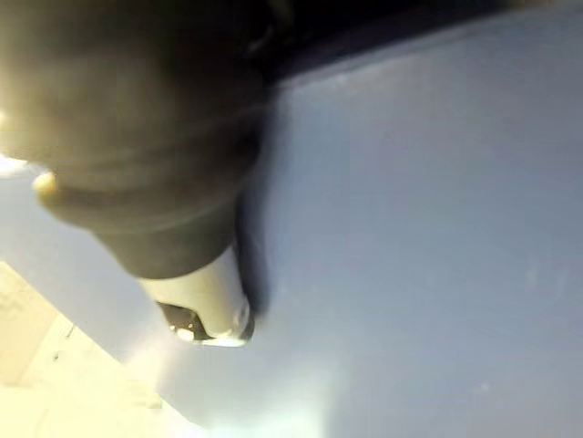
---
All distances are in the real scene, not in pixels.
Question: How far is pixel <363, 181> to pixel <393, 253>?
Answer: ~25 mm.

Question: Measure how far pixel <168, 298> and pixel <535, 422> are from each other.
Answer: ~157 mm.

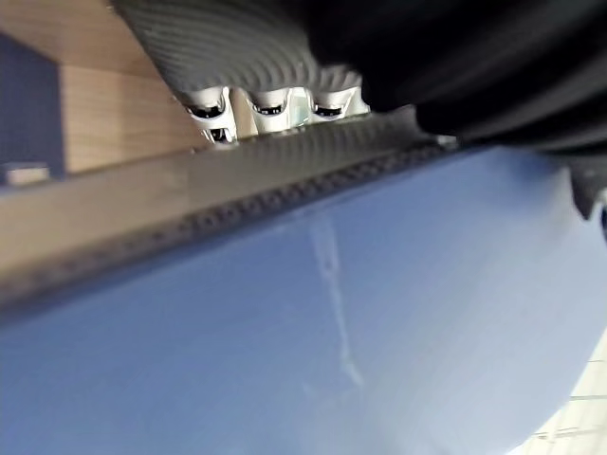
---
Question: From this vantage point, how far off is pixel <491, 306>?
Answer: ~88 mm.

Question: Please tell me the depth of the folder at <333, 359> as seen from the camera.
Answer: ~57 mm.

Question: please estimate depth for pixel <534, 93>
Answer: ~41 mm.

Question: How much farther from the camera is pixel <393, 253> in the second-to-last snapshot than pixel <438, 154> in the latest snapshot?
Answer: 23 mm.

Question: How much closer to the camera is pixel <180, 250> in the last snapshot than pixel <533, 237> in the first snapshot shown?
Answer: 23 mm.

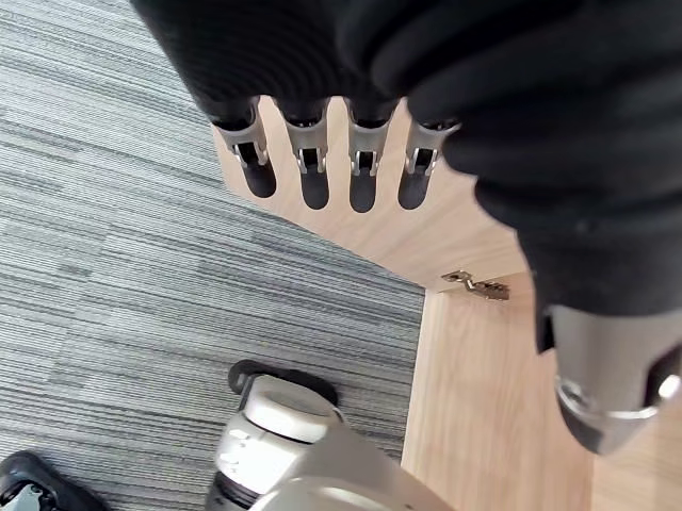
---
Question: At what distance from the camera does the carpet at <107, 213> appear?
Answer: ~559 mm.

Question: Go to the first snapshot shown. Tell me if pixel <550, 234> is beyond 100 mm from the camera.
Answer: No.

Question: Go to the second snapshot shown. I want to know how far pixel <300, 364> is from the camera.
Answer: ~54 mm.

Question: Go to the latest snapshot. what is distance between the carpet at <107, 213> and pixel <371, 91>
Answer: ~650 mm.

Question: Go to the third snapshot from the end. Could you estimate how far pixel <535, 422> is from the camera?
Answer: ~114 mm.

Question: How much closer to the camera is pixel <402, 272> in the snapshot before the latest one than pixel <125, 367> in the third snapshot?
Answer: 454 mm.

